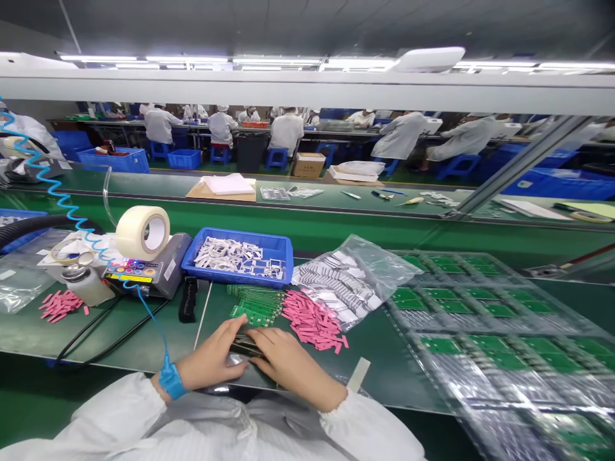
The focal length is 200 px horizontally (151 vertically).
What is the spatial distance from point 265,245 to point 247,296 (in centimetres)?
19.9

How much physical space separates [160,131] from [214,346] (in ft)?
13.30

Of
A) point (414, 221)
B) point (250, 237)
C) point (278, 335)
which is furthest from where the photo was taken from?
point (414, 221)

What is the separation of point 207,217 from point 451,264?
119.9 cm

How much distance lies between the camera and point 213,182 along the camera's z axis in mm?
923

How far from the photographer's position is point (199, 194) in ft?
2.70

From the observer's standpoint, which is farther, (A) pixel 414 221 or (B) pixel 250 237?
(A) pixel 414 221

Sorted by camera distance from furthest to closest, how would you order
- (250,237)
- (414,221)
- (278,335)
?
1. (414,221)
2. (250,237)
3. (278,335)

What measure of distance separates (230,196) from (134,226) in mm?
640

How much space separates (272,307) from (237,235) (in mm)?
257

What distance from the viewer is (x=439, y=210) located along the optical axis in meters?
1.21

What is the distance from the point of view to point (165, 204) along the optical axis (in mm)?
1244

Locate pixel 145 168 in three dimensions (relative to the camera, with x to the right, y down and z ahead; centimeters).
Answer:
(-177.6, -96.9, 178.9)

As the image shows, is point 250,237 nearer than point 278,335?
No

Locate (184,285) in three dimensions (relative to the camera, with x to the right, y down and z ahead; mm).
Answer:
(-268, 171, 398)

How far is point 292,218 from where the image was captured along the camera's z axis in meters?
1.19

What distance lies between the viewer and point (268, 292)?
0.45 metres

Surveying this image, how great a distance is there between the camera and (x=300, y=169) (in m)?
3.38

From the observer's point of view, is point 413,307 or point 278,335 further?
point 413,307

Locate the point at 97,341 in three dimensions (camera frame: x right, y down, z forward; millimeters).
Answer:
(-382, 288, 269)

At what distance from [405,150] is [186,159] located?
3.64 meters

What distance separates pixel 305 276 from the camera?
533 mm

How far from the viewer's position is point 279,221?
4.118ft
